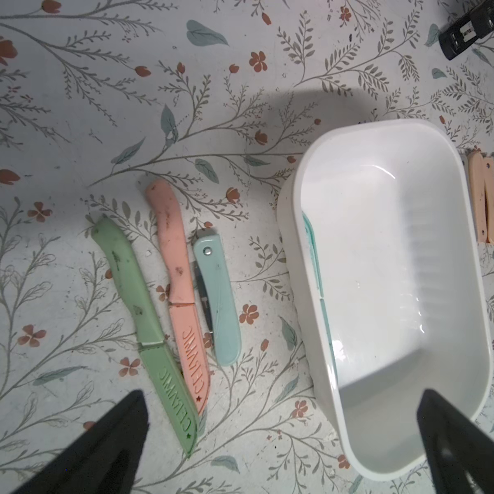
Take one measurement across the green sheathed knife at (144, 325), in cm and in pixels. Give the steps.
True size ~ 17.1 cm
Endpoints: (102, 218), (193, 446)
Size in the image = sqrt((193 - 102)**2 + (446 - 218)**2) = 245 px
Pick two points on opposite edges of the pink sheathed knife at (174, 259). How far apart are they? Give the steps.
True size ~ 16.5 cm
Endpoints: (158, 179), (204, 407)
Size in the image = sqrt((204 - 158)**2 + (407 - 179)**2) = 233 px
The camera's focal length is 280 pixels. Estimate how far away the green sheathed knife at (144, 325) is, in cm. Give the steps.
Depth = focal length * true size / size in the image = 280 * 17.1 / 245 = 19.5 cm
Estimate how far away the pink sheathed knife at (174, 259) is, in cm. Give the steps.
Depth = focal length * true size / size in the image = 280 * 16.5 / 233 = 19.8 cm
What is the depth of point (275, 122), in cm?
24.0
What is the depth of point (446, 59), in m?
0.315
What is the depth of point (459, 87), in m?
0.323
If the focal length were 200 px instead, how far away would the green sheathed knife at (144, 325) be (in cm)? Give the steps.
Depth = focal length * true size / size in the image = 200 * 17.1 / 245 = 14.0 cm
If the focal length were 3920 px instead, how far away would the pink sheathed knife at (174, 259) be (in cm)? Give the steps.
Depth = focal length * true size / size in the image = 3920 * 16.5 / 233 = 277.6 cm
